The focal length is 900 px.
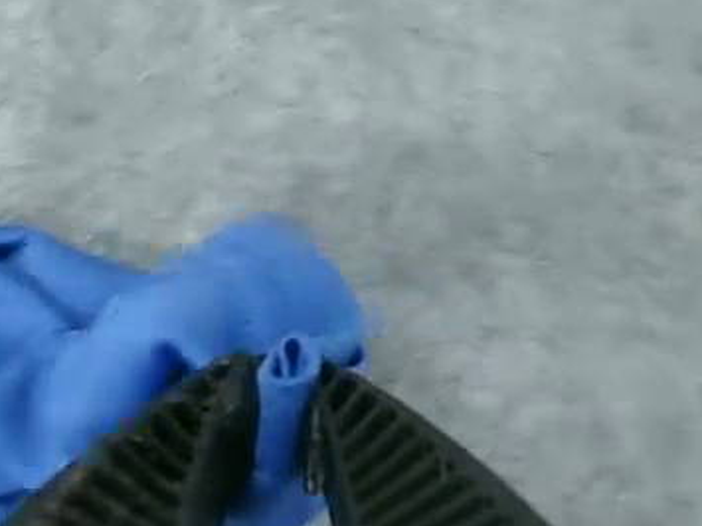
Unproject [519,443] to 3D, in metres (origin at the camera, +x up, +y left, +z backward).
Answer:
(-0.048, -0.045, -0.244)

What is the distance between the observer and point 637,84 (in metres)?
0.258

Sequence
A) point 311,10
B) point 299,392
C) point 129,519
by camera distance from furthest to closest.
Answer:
point 311,10
point 299,392
point 129,519

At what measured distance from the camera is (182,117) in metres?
0.231

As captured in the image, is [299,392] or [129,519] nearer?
[129,519]

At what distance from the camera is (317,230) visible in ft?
0.776

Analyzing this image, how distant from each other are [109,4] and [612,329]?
16.1cm

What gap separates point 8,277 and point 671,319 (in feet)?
0.577

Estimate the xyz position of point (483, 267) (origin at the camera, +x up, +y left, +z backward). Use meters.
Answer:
(-0.001, -0.036, -0.245)

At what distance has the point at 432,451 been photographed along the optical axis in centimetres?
11.4

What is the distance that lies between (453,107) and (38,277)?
120mm

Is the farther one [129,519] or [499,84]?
[499,84]

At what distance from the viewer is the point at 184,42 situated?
0.232 m

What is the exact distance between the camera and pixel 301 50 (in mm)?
239

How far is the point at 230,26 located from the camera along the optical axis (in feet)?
0.772

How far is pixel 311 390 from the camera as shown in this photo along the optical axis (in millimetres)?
131

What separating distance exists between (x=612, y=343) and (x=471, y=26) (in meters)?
0.096

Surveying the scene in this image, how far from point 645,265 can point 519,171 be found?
0.148ft

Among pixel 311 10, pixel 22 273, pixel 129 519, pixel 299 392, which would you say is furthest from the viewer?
pixel 311 10

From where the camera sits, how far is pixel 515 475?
0.242m

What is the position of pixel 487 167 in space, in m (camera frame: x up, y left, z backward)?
(0.026, -0.038, -0.248)

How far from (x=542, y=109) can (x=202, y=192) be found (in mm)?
98

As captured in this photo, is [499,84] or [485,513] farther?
[499,84]
